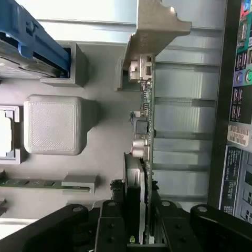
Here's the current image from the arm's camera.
I'd like to know the distance between the spot at pixel [73, 142] and the pale matte metal bracket at [157, 27].
a. 0.032 metres
b. 0.064 metres
c. 0.016 metres
b
For this image, determine the depth of the spot at pixel [171, 63].
a. 0.237 metres
b. 0.161 metres
a
Find the distance between the spot at pixel [7, 125] and the spot at pixel [103, 133].
a. 0.104 metres
b. 0.206 metres
a
